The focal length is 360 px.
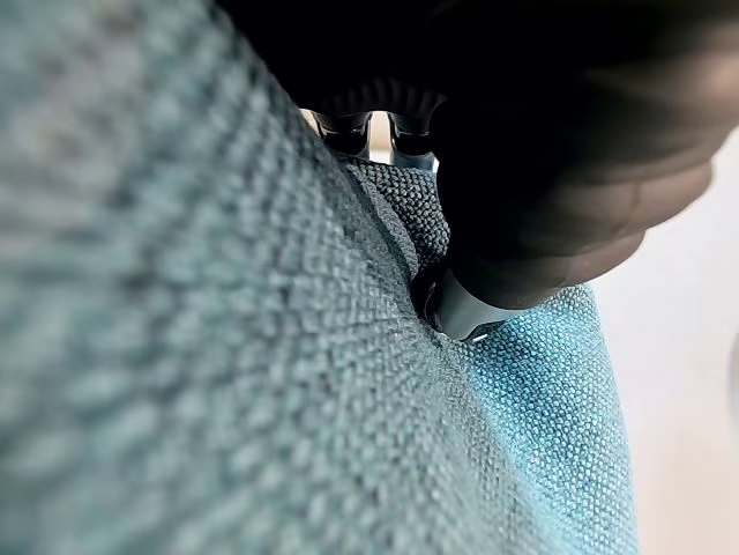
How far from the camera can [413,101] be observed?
3.36 inches

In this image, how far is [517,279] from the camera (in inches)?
2.72

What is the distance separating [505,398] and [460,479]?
0.107ft

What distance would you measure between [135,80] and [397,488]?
6.6cm

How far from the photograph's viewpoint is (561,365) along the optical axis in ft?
0.360

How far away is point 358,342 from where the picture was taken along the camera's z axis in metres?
0.065

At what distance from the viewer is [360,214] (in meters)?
0.077

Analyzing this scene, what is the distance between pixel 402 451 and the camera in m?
0.066

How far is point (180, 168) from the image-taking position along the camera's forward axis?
0.136 ft

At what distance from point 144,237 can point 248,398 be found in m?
0.021

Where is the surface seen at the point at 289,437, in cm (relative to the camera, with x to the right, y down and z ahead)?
(-1.2, 1.8, 4.7)

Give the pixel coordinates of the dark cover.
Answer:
(543, 174)

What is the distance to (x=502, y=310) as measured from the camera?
80 mm

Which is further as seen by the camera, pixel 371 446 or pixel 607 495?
pixel 607 495

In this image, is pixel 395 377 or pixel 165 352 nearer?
pixel 165 352

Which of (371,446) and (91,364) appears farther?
(371,446)

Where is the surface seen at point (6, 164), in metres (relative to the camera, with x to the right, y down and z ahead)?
(-0.034, -0.012, 0.033)

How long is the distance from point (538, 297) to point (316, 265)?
4.6 cm
